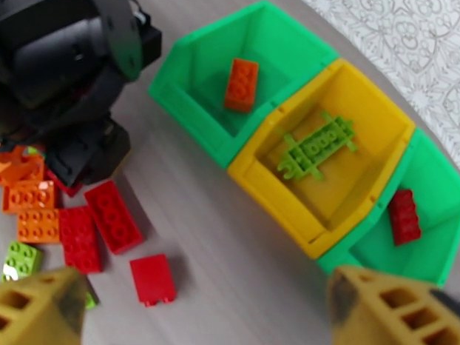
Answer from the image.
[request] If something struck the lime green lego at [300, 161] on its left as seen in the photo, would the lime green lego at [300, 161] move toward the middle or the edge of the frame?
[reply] the edge
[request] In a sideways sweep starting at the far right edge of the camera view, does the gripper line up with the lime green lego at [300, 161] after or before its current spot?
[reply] before
